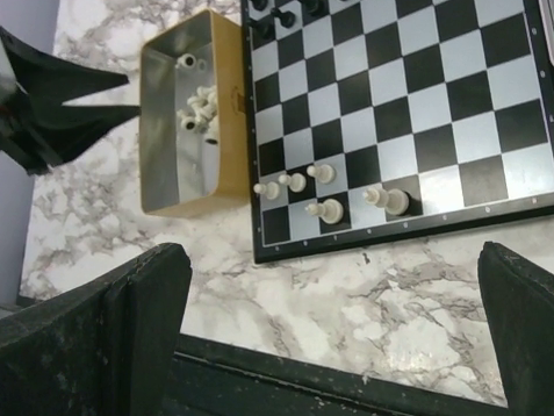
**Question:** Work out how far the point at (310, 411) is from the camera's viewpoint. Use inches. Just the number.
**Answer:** 16.8

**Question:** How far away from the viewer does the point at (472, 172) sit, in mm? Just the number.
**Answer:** 336

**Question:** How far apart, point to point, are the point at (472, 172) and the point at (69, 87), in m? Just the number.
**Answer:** 0.326

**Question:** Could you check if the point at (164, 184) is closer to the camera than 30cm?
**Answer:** No

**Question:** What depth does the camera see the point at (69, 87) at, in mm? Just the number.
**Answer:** 433

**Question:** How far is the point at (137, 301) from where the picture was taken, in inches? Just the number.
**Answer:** 4.7

